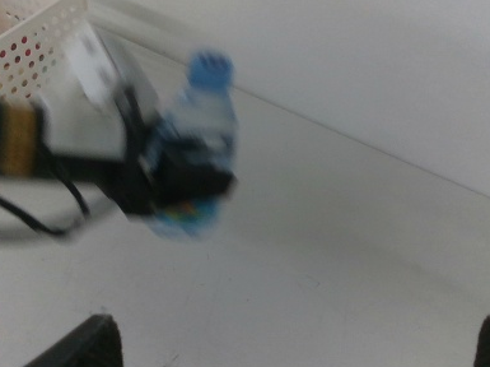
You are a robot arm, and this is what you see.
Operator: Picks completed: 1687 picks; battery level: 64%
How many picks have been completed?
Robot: 1687 picks have been completed.
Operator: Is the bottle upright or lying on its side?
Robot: Roughly upright
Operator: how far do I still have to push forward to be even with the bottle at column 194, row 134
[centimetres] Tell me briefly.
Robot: 30.6 cm along the approach axis.
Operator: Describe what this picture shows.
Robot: A blurry black robotic gripper appears to hold a clear plastic bottle with a blue cap above a plain pale surface, with part of a white basket with holes in the top left corner.
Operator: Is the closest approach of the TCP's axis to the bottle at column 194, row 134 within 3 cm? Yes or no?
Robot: No
